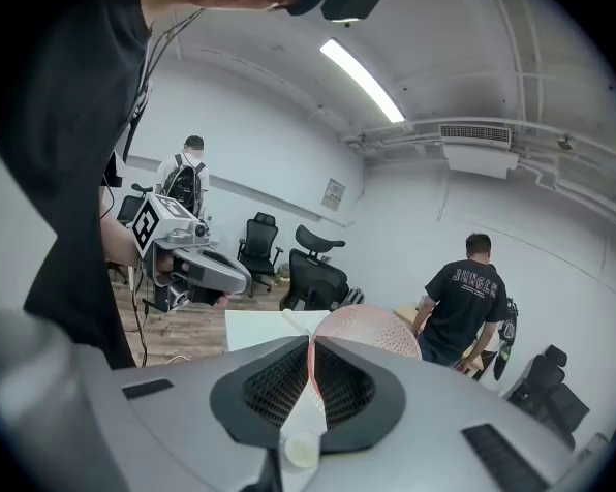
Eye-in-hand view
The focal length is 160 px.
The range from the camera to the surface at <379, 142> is 8.0 feet.
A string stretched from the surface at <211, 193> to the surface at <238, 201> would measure 1.4 feet.
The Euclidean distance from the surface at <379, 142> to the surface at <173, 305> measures 11.0 feet.
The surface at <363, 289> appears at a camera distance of 9.8 feet.
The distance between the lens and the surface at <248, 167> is 7.5 feet.
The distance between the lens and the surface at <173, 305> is 0.6 feet.
